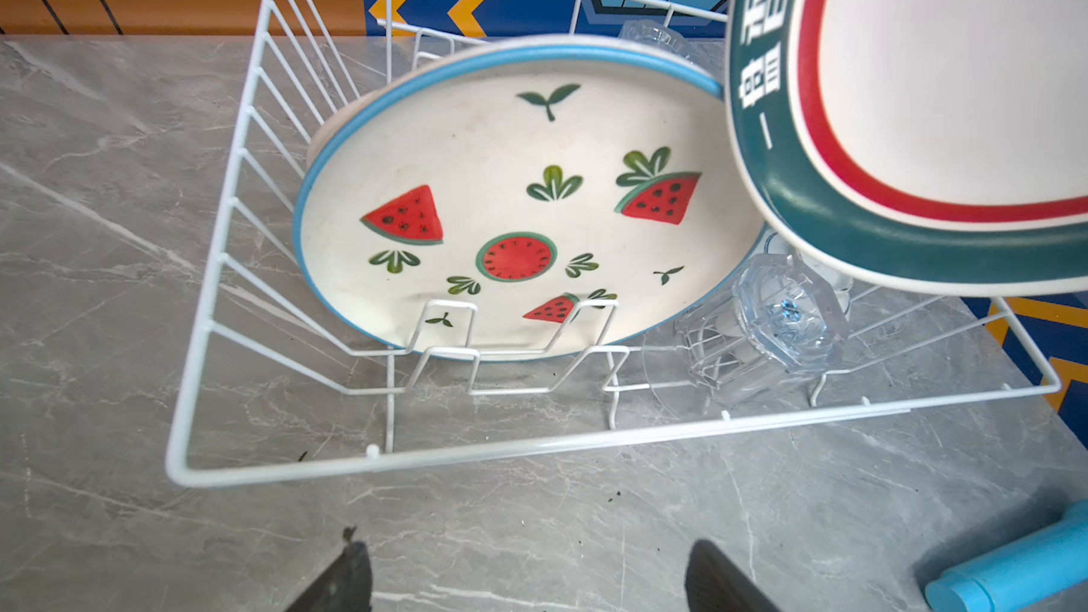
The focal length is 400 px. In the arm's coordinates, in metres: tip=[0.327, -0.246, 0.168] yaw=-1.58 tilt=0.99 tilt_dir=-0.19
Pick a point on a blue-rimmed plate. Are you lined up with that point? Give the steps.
Blue-rimmed plate: pixel (923, 107)
Spot straight below the gripper: (456, 571)
Gap right in the image ≈ 0.106 m
Gap up in the image ≈ 0.112 m
Image right, in the arm's axes = (cos(yaw), sin(yaw)) = (cos(-1.58), sin(-1.58)) = (-0.009, -1.000)
Image up, in the arm's axes = (-sin(yaw), cos(yaw)) = (1.000, -0.009)
Move = gap right × image right + gap up × image up = 0.106 × (-0.009, -1.000) + 0.112 × (1.000, -0.009) = (0.111, -0.107) m
Goal = tip + move = (0.327, -0.246) + (0.111, -0.107) = (0.438, -0.353) m
Length of the move = √(0.111² + (-0.107)²) = 0.154 m
Lined up (within 0.02 m)? 0.154 ≥ 0.02, so no
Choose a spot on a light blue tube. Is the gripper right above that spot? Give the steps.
Light blue tube: pixel (959, 600)
Spot straight below the gripper: (456, 571)
Gap right in the image ≈ 0.336 m
Gap up in the image ≈ -0.020 m
Image right, in the arm's axes = (cos(yaw), sin(yaw)) = (cos(-1.58), sin(-1.58)) = (-0.009, -1.000)
Image up, in the arm's axes = (-sin(yaw), cos(yaw)) = (1.000, -0.009)
Move = gap right × image right + gap up × image up = 0.336 × (-0.009, -1.000) + (-0.020) × (1.000, -0.009) = (-0.023, -0.336) m
Goal = tip + move = (0.327, -0.246) + (-0.023, -0.336) = (0.304, -0.582) m
Length of the move = √((-0.023)² + (-0.336)²) = 0.337 m
Lined up (within 0.02 m)? 0.337 ≥ 0.02, so no
